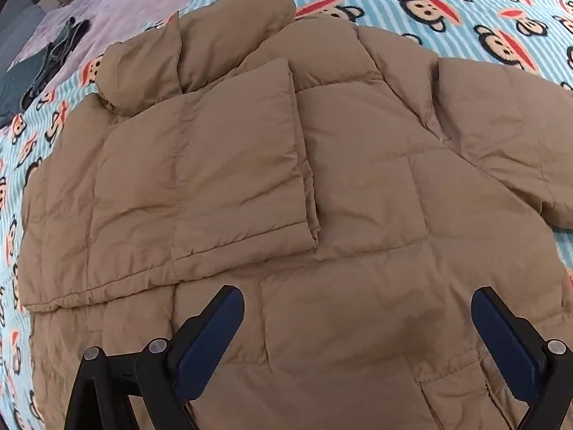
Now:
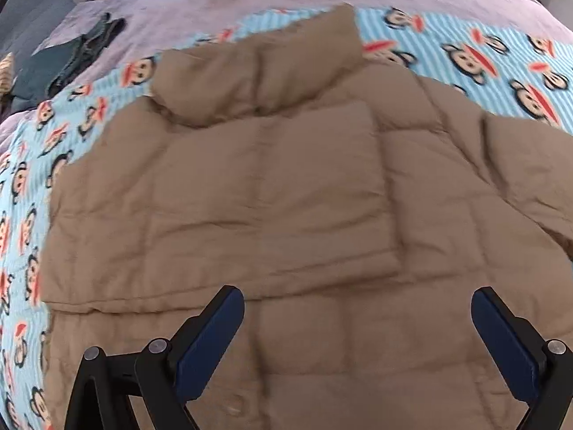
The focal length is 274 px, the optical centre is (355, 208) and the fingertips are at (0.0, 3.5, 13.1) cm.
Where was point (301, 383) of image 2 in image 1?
[220, 372]
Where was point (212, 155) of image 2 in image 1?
[139, 140]
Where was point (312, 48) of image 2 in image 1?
[233, 14]
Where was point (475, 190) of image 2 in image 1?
[418, 145]
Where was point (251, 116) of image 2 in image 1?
[176, 95]
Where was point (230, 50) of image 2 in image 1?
[160, 33]
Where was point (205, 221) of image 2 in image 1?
[133, 207]
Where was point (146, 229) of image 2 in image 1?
[90, 223]
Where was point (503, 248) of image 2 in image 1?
[454, 213]
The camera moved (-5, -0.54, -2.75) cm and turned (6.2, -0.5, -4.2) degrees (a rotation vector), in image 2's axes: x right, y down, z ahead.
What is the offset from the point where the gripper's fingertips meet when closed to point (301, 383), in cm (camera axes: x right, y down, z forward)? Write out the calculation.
Same point in image 1: (220, 372)
Lens distortion: too large to triangulate
Depth by eye ≈ 13.8 cm
Right of the camera ≈ -3.3 cm
Down from the camera ≈ 10.5 cm
From the fingertips = (right, down, depth) − fingertips = (-3.3, 10.5, 13.8) − (0.0, 3.5, 13.1) = (-3.3, 7.0, 0.7) cm
Is that point where the fingertips would close? no
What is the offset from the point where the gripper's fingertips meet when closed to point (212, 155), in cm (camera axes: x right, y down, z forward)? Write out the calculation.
Same point in image 1: (139, 140)
Lens distortion: too large to triangulate
Depth by eye ≈ 19.7 cm
Right of the camera ≈ -11.7 cm
Down from the camera ≈ -4.3 cm
From the fingertips = (right, down, depth) − fingertips = (-11.7, -4.3, 19.7) − (0.0, 3.5, 13.1) = (-11.7, -7.8, 6.6) cm
Is that point where the fingertips would close? no
